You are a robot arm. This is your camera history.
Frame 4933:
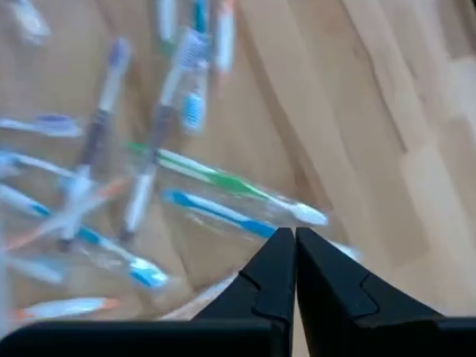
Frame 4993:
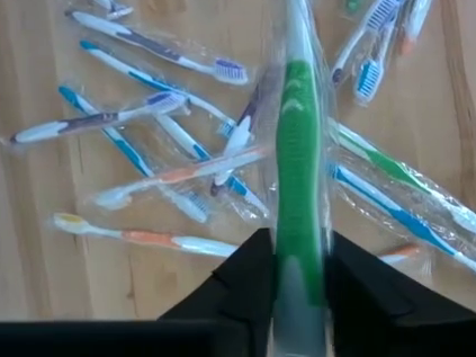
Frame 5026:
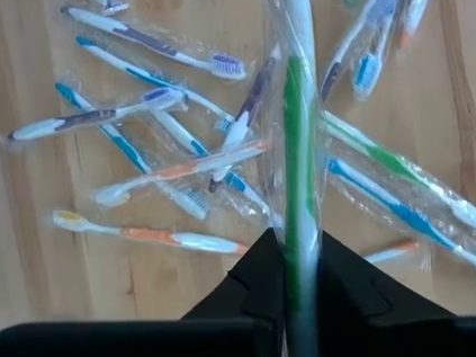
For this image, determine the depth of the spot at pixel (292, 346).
around 75 mm
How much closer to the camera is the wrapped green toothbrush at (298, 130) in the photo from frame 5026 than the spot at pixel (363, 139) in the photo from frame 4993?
204 mm
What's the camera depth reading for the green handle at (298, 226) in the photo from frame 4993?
around 91 mm
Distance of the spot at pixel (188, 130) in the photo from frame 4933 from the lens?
around 329 mm
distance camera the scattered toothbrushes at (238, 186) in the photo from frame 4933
around 321 mm
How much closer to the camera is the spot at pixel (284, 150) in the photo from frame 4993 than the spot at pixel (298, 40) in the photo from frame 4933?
249 mm
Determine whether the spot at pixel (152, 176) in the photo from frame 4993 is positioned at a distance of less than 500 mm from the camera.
yes
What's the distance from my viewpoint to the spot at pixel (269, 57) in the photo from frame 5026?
around 305 mm
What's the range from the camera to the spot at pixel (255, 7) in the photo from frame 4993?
around 310 mm
